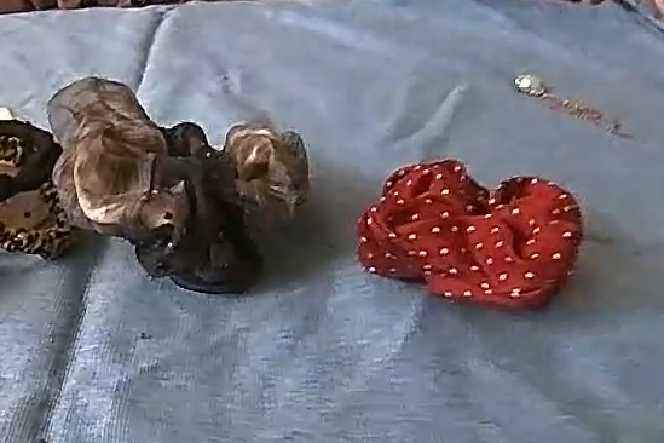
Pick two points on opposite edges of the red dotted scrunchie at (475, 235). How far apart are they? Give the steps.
Physical span ~ 7.4 cm
Opposite edges: (364, 210), (577, 257)
Span in pixels = sqrt((577 - 364)**2 + (257 - 210)**2) = 218 px
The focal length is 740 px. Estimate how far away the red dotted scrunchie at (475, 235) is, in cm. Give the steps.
Distance = focal length * physical span / span in pixels = 740 * 7.4 / 218 = 25.1 cm
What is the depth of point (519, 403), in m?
0.230
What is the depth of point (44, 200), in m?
0.261
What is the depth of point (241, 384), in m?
0.227
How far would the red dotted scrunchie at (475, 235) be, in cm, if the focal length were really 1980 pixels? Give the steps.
Distance = focal length * physical span / span in pixels = 1980 * 7.4 / 218 = 67.2 cm
